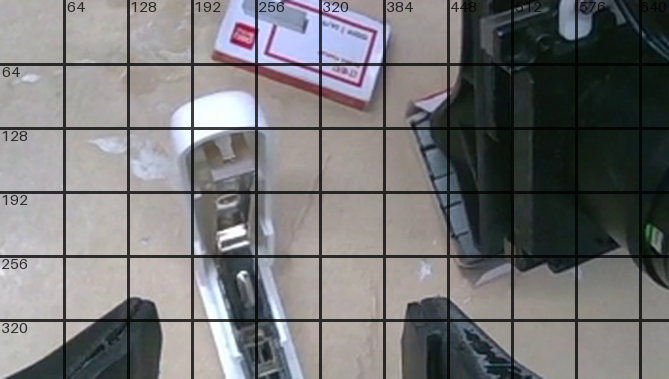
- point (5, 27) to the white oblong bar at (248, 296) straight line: 15 cm
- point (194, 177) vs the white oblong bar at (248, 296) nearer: Point (194, 177)
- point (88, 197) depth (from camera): 33 cm
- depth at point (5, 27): 33 cm
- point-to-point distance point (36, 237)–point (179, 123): 12 cm
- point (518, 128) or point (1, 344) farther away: Point (1, 344)
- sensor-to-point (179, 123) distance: 23 cm
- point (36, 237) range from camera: 32 cm
